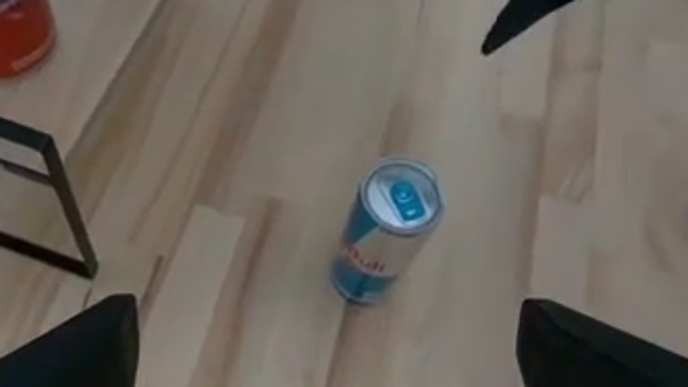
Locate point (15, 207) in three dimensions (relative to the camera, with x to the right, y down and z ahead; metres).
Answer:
(-0.254, 0.010, 0.499)

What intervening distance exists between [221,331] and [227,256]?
0.06m

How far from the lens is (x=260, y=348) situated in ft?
1.58

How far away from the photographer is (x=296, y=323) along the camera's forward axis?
498 mm

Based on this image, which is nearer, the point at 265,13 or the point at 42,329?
the point at 42,329

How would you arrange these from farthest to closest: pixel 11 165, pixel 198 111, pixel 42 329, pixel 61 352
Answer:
1. pixel 198 111
2. pixel 42 329
3. pixel 11 165
4. pixel 61 352

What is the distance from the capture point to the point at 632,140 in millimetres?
642

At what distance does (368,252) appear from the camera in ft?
1.42

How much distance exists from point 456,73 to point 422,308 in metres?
0.24

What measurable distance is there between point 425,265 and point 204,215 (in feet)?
0.59

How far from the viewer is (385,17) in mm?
662

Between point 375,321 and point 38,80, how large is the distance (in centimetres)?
29.0

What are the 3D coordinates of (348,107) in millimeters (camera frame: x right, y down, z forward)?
(2, -76, 603)

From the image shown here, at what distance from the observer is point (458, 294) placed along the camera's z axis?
53.4 centimetres

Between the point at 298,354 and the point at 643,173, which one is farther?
the point at 643,173

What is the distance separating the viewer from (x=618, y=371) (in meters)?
0.08

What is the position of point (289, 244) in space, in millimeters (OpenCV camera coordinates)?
(-43, 40, 528)

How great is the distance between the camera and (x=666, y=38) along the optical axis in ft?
2.35

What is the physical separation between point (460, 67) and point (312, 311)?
283 mm

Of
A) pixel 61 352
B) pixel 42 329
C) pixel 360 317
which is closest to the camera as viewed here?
pixel 61 352

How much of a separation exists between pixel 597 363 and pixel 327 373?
414 mm

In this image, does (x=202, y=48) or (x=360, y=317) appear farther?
(x=202, y=48)

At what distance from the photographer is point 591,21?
0.71m
